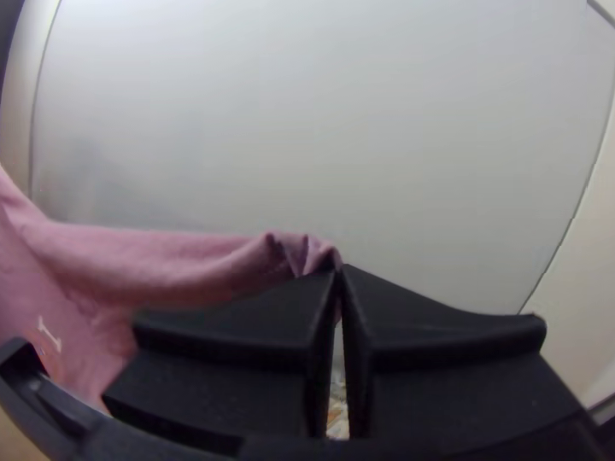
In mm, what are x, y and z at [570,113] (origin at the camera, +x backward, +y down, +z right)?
(-425, -249, 594)

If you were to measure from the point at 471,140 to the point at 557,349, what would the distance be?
791mm

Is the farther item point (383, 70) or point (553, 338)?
point (553, 338)

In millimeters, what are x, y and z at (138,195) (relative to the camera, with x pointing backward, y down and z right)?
(-722, -84, -476)

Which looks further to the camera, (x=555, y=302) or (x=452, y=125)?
(x=555, y=302)

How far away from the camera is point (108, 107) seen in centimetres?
63.8

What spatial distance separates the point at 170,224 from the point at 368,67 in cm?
62.7

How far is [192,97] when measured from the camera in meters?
0.59

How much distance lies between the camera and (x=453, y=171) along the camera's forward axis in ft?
1.82

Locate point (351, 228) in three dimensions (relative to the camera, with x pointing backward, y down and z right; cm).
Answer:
(-64.8, -0.4, 9.7)

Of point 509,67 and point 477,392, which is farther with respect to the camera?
point 509,67

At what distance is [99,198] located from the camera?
75.3 cm

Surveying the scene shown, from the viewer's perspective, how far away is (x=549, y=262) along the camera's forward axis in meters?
0.60

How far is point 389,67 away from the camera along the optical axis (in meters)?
0.49

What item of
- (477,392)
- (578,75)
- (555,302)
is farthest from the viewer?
(555,302)

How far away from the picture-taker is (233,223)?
700 millimetres

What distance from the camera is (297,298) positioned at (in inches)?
2.64

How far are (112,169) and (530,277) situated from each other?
121.8 cm

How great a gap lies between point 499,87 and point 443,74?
0.419ft

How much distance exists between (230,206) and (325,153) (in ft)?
0.85

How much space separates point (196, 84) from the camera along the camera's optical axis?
1.891 feet

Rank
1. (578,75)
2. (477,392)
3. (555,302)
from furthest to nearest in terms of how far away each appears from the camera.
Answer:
(555,302) → (578,75) → (477,392)

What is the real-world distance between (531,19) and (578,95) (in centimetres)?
21.1
